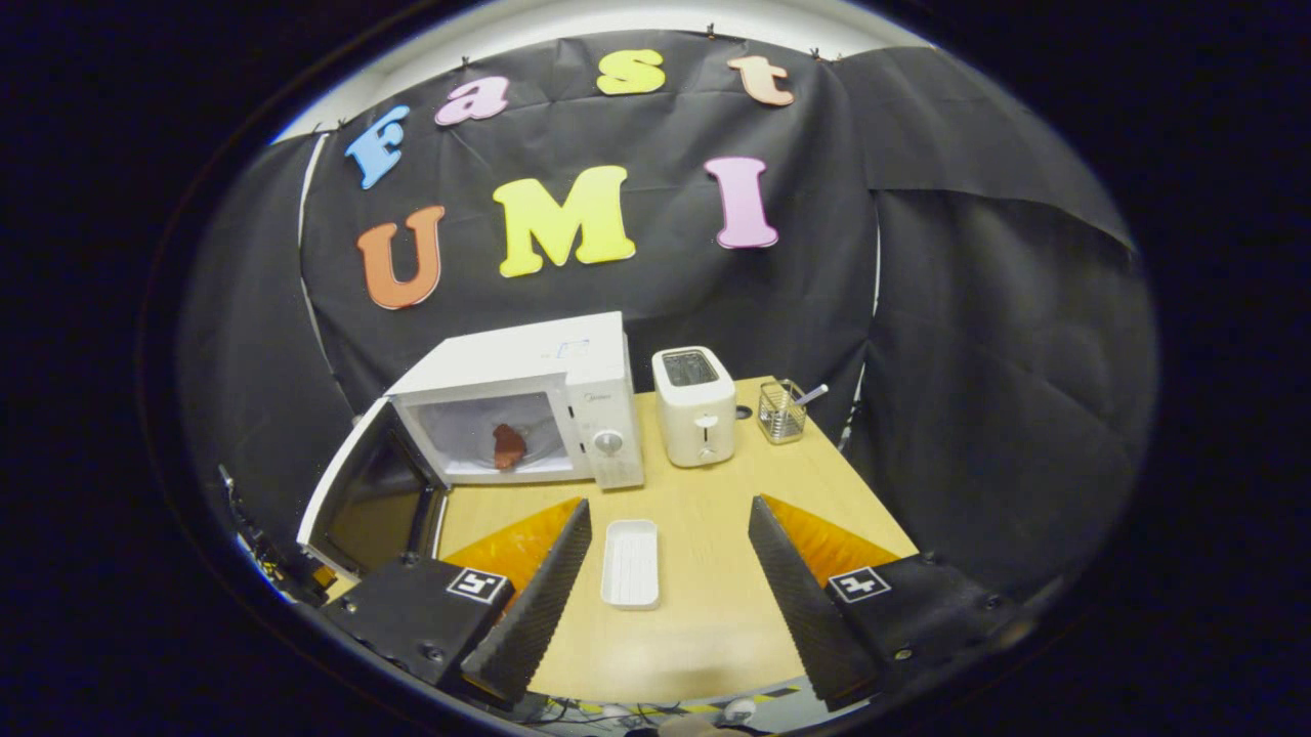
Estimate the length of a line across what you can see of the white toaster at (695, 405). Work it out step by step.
Physical size: about 12.2 cm
Edges: (661, 411), (736, 400)
Size in the image = sqrt((736 - 661)^2 + (411 - 400)^2) = 76 px
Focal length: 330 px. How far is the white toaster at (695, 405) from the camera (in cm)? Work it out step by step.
Distance from the camera = focal length * physical size / size in the image = 330 * 12.2 / 76 = 53.0 cm
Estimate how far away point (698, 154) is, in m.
0.664
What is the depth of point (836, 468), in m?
0.501
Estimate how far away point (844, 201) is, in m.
0.698
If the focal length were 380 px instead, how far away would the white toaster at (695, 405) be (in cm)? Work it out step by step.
Distance from the camera = focal length * physical size / size in the image = 380 * 12.2 / 76 = 61.0 cm
